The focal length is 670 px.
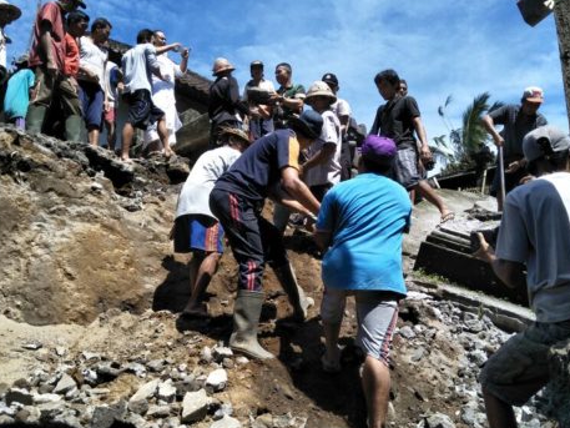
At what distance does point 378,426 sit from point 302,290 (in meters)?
2.15

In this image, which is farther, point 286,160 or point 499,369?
point 286,160

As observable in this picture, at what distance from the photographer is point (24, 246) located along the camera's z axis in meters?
5.89

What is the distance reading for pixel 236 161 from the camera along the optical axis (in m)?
5.16

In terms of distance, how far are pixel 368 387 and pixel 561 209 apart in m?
1.50

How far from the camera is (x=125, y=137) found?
7.93 metres

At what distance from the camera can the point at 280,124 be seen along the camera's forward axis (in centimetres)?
823

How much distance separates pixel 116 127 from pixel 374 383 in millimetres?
6546

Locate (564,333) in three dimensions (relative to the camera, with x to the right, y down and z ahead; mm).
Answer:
(1390, 595, 3281)

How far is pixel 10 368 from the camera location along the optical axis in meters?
4.65

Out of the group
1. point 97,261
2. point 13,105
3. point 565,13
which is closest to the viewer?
point 565,13

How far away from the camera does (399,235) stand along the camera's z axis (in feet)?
14.4

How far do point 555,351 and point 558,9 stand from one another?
170 cm

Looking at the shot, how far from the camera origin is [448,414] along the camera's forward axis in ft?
15.4

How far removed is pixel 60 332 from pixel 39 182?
1.86 meters

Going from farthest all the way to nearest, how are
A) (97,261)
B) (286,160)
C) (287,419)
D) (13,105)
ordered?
(13,105) > (97,261) > (286,160) > (287,419)

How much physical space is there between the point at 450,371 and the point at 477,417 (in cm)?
62

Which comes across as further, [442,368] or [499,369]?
[442,368]

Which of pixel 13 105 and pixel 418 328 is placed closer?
pixel 418 328

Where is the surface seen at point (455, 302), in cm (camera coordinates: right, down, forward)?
(168, 87, 652)

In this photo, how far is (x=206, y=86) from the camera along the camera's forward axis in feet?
57.7

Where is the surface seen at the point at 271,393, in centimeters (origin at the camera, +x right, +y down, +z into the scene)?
(-9, 118, 434)

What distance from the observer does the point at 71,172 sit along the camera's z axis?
6.87 m
